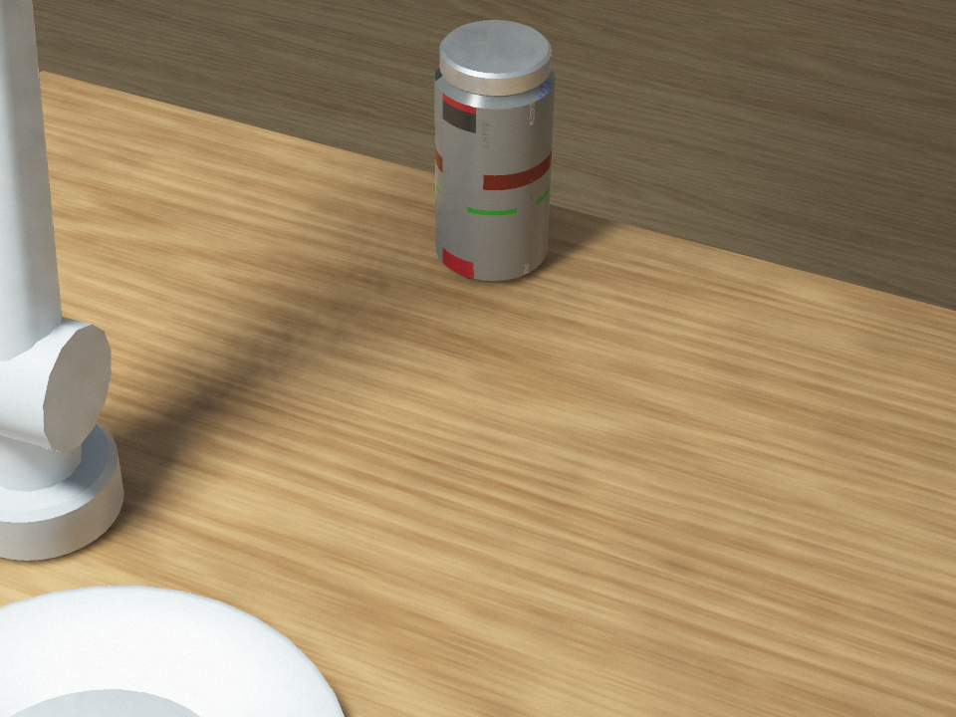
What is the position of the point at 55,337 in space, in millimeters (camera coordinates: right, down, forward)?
(-200, -10, 837)

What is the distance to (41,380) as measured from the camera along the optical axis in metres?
0.827

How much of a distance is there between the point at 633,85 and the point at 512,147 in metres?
1.571

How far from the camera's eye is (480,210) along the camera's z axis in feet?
3.397

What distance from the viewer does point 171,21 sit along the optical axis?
2667 millimetres

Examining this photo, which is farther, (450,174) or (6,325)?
(450,174)

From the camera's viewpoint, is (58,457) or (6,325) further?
(58,457)

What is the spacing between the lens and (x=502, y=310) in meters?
1.055

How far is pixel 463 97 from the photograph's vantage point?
994mm

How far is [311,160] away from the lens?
1175 millimetres

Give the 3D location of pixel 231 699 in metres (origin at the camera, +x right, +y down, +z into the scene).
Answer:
(-0.114, 0.157, 0.818)

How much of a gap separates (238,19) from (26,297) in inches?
75.73

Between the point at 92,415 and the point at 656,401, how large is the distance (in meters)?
0.314

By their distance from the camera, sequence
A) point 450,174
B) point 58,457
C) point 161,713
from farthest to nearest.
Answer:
point 450,174 → point 58,457 → point 161,713

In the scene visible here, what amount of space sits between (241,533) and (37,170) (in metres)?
0.223

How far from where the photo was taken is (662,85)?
2.543m

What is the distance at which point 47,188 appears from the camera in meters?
0.806

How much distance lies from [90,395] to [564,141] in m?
1.618

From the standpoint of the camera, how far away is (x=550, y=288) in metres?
1.072

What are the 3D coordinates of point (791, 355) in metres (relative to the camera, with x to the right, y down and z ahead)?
(0.181, -0.002, 1.027)

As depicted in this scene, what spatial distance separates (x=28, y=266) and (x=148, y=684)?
20.2 centimetres

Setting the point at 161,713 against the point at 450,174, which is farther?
the point at 450,174

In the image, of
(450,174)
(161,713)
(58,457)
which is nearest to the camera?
(161,713)
